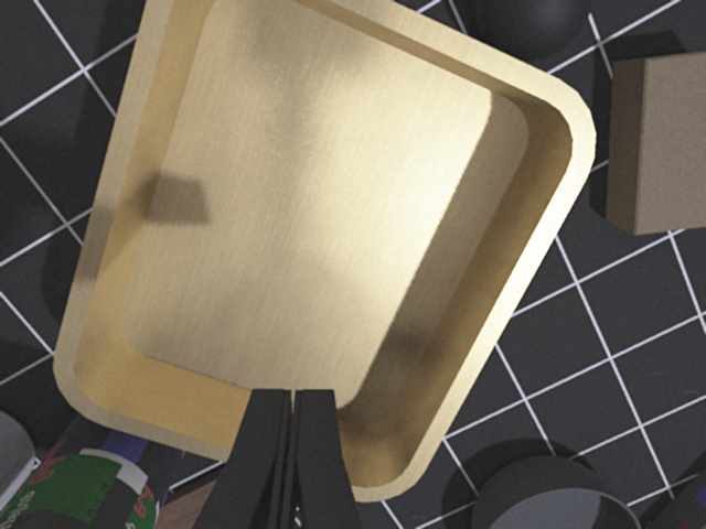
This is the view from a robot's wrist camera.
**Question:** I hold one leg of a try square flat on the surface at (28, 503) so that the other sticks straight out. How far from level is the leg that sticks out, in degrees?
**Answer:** Approx. 0 deg

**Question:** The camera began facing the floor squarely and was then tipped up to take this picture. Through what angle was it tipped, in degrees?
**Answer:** Approx. 19 deg

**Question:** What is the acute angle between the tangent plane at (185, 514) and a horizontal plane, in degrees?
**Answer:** Approx. 0 deg

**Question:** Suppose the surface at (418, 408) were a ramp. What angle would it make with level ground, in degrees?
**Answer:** Approx. 90 deg

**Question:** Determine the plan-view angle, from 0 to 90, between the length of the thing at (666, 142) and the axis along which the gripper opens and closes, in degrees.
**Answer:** Approx. 82 deg

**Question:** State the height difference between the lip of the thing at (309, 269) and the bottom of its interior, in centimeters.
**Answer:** Approx. 4.3 centimeters

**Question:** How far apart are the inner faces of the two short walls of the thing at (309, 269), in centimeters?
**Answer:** Approx. 16.6 centimeters

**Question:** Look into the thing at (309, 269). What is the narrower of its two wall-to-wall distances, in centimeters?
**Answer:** Approx. 13.7 centimeters

